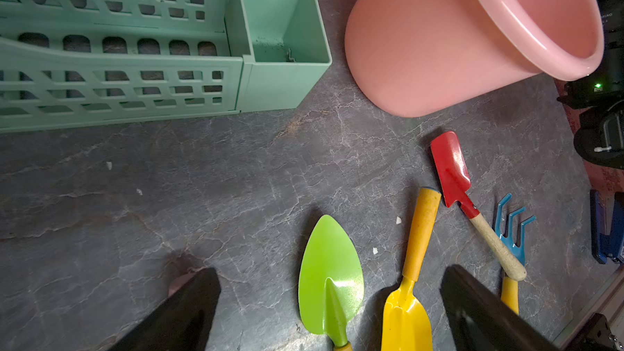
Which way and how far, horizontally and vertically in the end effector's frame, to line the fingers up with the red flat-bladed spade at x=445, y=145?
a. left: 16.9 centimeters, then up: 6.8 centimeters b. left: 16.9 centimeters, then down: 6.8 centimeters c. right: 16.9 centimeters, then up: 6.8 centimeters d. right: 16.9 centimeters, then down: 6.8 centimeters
d.
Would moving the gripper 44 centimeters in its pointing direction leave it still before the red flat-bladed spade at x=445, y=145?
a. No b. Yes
a.
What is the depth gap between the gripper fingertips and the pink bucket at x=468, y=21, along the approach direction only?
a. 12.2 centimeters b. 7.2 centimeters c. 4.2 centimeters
a.
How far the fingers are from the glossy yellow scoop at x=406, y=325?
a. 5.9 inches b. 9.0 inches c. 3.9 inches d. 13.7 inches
b.
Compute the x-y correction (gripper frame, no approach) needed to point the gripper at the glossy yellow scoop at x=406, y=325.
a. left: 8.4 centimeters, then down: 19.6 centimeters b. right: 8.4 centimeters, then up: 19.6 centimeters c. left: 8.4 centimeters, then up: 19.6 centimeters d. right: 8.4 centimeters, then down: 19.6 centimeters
d.
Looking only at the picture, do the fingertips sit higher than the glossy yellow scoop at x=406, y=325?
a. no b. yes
b.
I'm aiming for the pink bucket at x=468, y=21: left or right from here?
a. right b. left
a.
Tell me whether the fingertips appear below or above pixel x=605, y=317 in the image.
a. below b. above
b.
